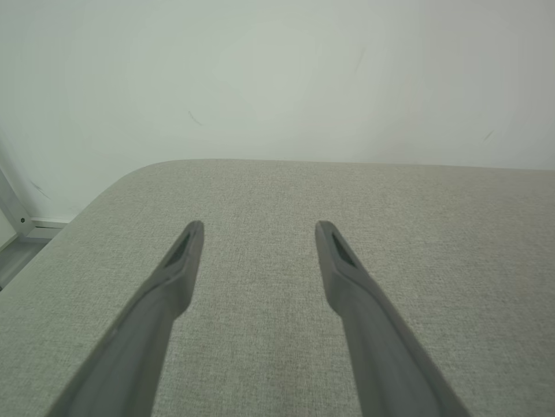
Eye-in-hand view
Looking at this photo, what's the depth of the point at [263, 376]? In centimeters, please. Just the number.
16.6

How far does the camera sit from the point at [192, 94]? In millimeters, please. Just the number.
506

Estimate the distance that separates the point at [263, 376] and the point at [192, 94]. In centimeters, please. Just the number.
48.5

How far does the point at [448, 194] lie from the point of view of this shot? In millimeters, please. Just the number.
322

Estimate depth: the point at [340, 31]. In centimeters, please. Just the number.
44.5

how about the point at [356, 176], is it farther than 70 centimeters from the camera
Nope

